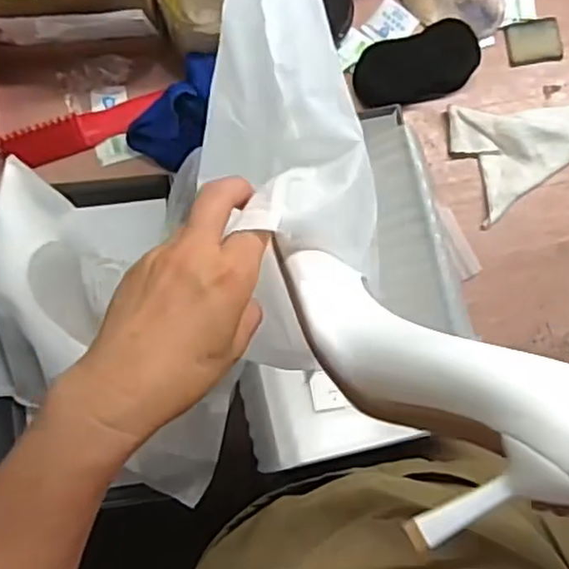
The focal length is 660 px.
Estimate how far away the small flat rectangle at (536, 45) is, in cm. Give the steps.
Edge pixels: (505, 45), (561, 37)
Actual span ~ 6.1 cm
Apparent span = sqrt((561 - 505)**2 + (45 - 37)**2) = 57 px
Distance from the camera = focal length * actual span / apparent span = 660 * 6.1 / 57 = 70.6 cm
